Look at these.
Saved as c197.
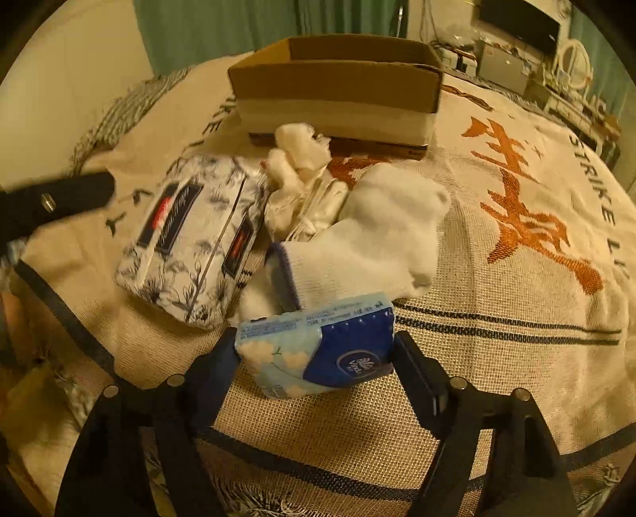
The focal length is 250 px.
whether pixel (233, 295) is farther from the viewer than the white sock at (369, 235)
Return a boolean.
True
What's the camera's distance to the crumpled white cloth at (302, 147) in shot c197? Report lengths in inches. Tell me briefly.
Close to 6 in.
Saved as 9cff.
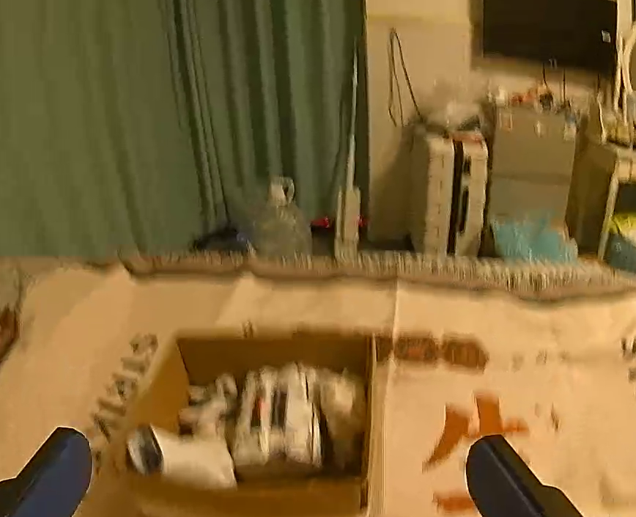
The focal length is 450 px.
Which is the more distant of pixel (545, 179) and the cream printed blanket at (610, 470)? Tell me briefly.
Pixel (545, 179) is farther.
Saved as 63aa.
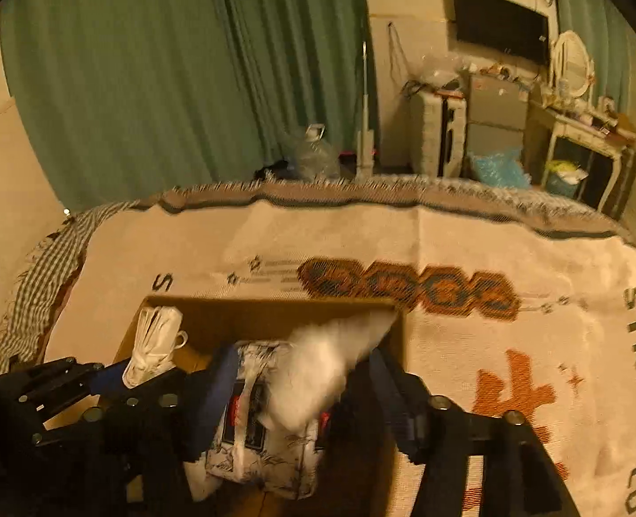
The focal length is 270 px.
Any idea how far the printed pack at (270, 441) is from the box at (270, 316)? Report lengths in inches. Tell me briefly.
Looks like 3 in.
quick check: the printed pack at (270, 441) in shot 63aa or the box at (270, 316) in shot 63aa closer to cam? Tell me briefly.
The printed pack.
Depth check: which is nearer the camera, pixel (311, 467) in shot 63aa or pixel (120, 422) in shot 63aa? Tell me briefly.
The nearer one is pixel (120, 422) in shot 63aa.
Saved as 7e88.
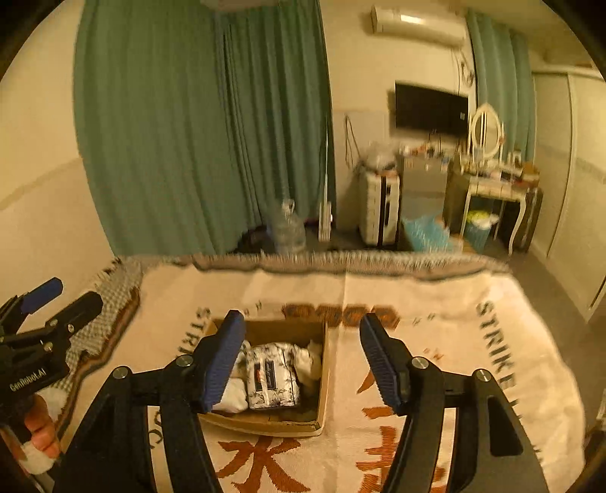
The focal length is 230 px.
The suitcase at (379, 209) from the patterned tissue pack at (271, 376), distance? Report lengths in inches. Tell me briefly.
Estimated: 63 in.
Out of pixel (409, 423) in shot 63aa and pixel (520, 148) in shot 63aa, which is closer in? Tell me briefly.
Pixel (409, 423) in shot 63aa.
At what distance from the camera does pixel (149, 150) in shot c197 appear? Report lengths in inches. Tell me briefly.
Close to 11 in.
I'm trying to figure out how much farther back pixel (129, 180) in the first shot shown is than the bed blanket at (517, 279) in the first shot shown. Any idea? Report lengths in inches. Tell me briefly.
Roughly 5 in farther from the camera.
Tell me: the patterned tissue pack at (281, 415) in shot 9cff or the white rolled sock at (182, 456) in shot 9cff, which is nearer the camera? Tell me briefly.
The white rolled sock is closer.
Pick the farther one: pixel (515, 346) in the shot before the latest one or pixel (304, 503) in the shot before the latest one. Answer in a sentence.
Pixel (515, 346) in the shot before the latest one is more distant.
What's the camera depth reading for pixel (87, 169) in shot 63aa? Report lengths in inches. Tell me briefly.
About 26 in from the camera.
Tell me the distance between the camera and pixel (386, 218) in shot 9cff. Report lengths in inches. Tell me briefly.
Depth: 91 in.
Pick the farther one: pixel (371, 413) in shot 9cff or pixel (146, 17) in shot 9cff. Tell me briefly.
Pixel (146, 17) in shot 9cff is deeper.
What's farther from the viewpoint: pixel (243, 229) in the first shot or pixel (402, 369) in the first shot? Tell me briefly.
Farther: pixel (243, 229) in the first shot
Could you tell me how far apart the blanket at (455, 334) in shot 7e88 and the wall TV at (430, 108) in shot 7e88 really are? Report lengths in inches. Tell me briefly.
approx 76 in
